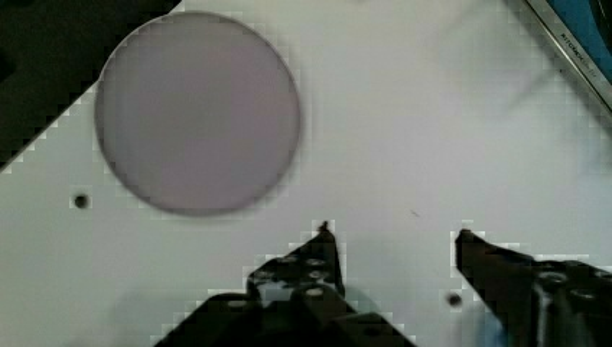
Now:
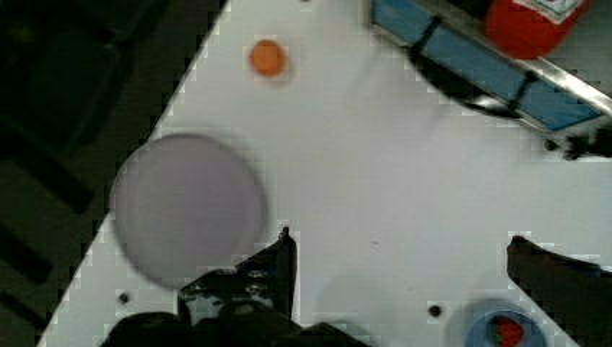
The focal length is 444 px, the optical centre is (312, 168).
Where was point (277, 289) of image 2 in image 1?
on the gripper
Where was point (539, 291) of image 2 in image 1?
on the gripper
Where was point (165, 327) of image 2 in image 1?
on the gripper
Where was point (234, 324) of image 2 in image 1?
on the gripper
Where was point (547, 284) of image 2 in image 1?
on the gripper
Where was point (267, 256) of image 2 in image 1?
on the gripper
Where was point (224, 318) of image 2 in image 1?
on the gripper
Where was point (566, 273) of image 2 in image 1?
on the gripper
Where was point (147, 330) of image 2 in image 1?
on the gripper
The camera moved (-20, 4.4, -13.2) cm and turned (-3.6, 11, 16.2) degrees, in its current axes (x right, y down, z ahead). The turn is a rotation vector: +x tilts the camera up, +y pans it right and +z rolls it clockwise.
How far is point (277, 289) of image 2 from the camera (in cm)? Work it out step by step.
Match in image 1: it moves with the camera, so can't triangulate
Estimated depth ≈ 11.5 cm
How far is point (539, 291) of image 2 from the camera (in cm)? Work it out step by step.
Match in image 1: it moves with the camera, so can't triangulate
Estimated depth ≈ 14.9 cm
